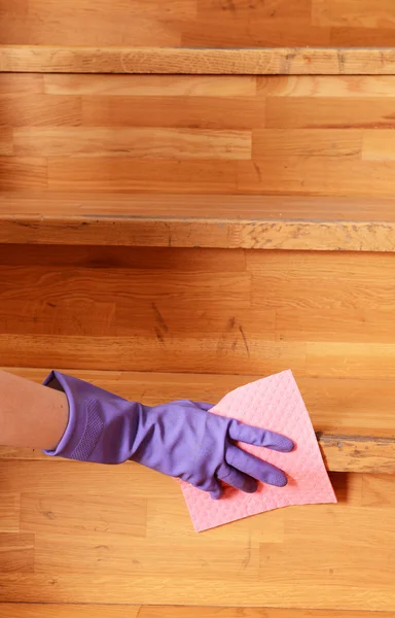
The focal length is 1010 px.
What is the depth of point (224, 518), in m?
1.222
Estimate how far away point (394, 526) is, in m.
1.252
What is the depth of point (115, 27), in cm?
172.1
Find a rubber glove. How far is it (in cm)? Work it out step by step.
Position in the image: (166, 439)
Opposite edges: (44, 383), (285, 476)
Span in pixels = sqrt((285 - 44)**2 + (476 - 383)**2) = 258 px
True span ~ 29.3 cm
Distance from the camera = focal length * true span / span in pixels = 1010 * 29.3 / 258 = 114.7 cm
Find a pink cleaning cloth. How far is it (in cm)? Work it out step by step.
Position in the image: (296, 464)
Opposite edges: (235, 519), (296, 385)
Span in pixels = sqrt((296 - 235)**2 + (519 - 385)**2) = 147 px
True span ~ 16.8 cm
Distance from the camera = focal length * true span / span in pixels = 1010 * 16.8 / 147 = 115.4 cm
